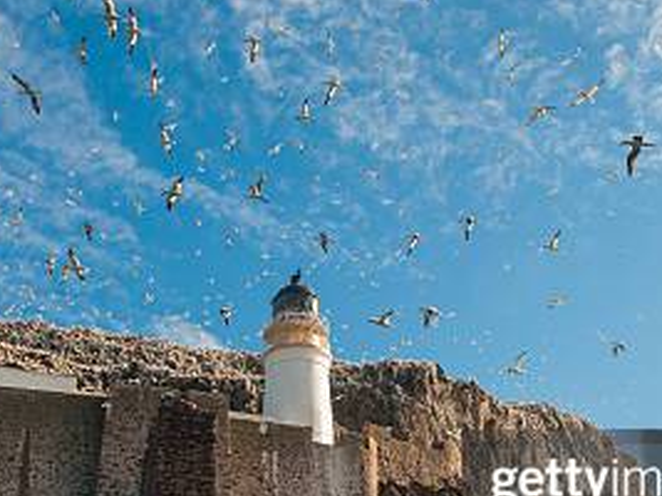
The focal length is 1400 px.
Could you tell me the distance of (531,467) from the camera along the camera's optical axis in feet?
131

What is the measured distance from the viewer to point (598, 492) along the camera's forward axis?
4383 centimetres

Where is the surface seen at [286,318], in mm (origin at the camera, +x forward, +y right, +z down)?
(31738, -1013, 1611)

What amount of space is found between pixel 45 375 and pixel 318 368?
6175mm

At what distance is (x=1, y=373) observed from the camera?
30.0 meters

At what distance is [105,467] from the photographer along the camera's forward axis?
27018 mm

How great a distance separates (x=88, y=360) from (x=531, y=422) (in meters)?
13.6

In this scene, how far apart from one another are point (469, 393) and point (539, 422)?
4.78 m

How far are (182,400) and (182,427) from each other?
74 cm

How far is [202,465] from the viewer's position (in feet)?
86.4

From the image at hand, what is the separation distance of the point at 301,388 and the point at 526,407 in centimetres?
1336

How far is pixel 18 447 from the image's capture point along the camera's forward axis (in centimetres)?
2694

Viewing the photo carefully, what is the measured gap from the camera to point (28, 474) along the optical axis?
2675 centimetres

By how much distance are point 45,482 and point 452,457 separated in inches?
421

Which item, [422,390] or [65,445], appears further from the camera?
[422,390]

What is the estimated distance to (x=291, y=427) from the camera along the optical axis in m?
29.2

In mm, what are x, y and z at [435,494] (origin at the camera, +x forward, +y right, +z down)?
(31551, 2367, 5608)

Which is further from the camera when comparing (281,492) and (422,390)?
(422,390)

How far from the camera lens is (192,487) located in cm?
2610

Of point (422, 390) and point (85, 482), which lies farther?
point (422, 390)

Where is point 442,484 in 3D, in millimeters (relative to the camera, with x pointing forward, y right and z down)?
(32015, 2572, 5459)
